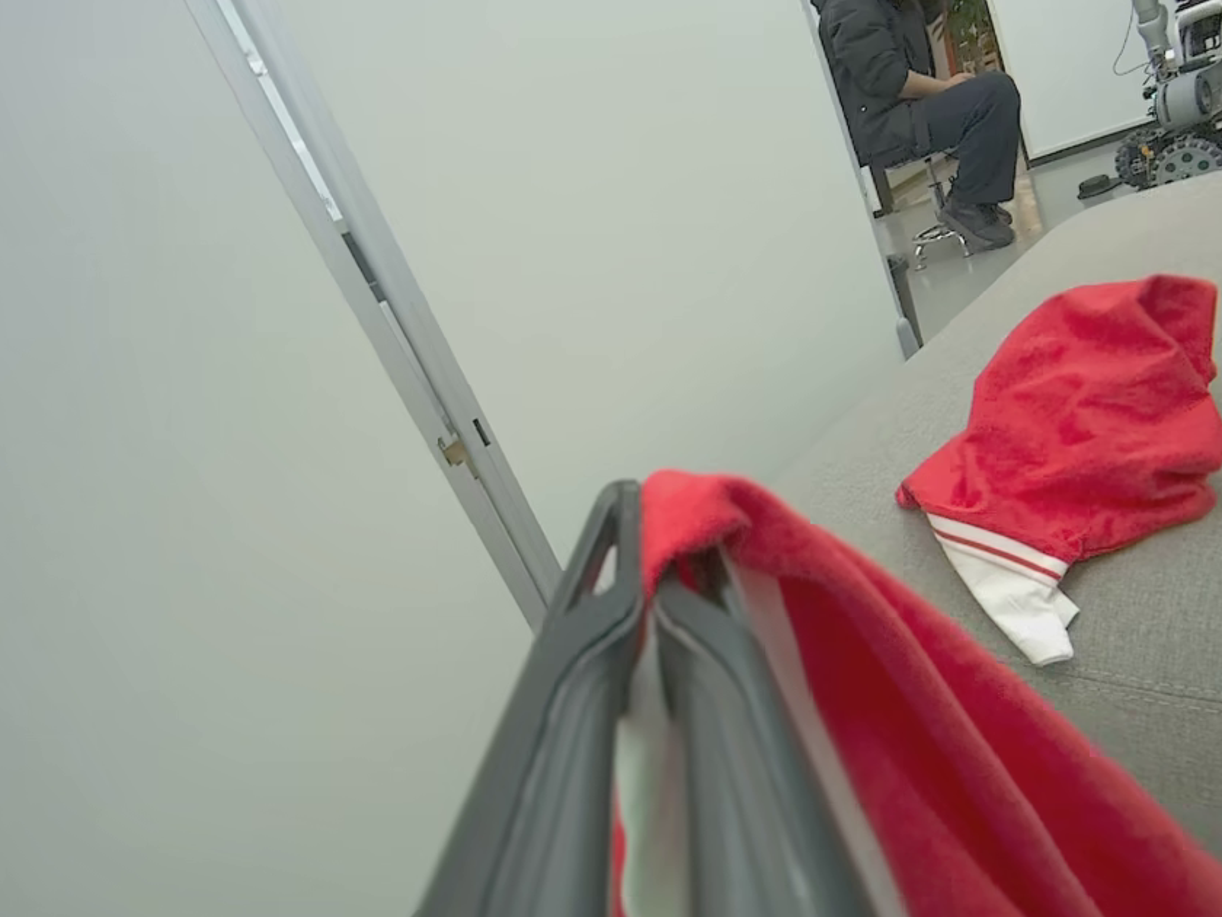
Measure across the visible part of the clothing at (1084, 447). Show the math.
Actual size: about 22.7 cm
Endpoints: (962, 577), (1216, 310)
Size in the image = sqrt((1216 - 962)^2 + (577 - 310)^2) = 369 px
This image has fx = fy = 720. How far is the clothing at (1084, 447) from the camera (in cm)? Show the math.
Distance = focal length * actual size / size in the image = 720 * 22.7 / 369 = 44.3 cm
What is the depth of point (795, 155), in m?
1.270
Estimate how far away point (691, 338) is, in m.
1.078
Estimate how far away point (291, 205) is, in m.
0.721
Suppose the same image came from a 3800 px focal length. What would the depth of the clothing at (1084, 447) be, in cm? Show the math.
Distance = focal length * actual size / size in the image = 3800 * 22.7 / 369 = 233.8 cm
